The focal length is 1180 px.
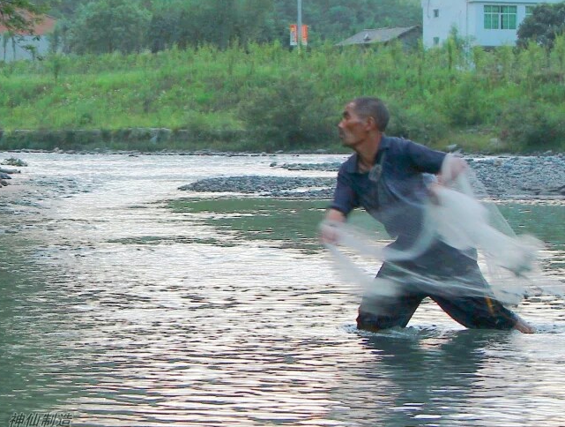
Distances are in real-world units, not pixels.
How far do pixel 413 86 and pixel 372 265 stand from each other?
1746 inches

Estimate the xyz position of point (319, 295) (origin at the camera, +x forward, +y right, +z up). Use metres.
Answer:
(11.24, 0.35, -0.77)

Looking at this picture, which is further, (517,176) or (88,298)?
(517,176)

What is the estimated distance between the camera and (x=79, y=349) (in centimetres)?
846

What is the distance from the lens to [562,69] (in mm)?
52886

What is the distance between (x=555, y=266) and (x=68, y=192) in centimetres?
1581

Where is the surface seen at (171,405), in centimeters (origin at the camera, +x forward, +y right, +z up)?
(678, -64, -110)

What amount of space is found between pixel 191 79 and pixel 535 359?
5640cm

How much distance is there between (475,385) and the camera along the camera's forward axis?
726 centimetres

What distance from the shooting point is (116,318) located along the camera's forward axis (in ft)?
32.5

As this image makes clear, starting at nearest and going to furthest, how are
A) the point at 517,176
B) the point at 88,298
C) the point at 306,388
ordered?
the point at 306,388, the point at 88,298, the point at 517,176

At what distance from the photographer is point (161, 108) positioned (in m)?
59.8

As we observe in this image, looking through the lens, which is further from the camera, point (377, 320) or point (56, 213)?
point (56, 213)

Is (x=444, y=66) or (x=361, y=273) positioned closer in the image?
(x=361, y=273)

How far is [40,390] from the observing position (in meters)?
7.13

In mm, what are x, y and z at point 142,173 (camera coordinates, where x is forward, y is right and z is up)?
(35926, -4262, 1220)

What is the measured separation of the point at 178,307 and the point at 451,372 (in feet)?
11.5

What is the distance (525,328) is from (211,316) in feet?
8.68

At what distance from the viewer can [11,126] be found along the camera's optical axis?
194ft

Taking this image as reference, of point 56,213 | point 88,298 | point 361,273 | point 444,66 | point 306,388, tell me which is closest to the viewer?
point 306,388

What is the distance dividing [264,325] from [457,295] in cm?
176

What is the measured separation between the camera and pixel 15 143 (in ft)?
179

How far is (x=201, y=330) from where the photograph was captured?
9.29 meters
